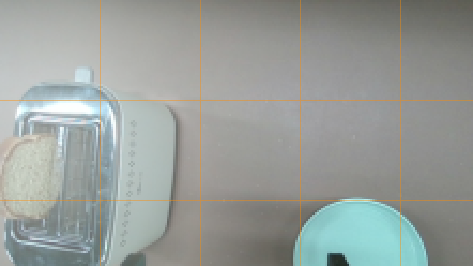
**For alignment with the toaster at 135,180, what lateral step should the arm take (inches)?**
6.1 inches to the left.

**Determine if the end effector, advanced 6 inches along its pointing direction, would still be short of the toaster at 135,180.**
Yes.

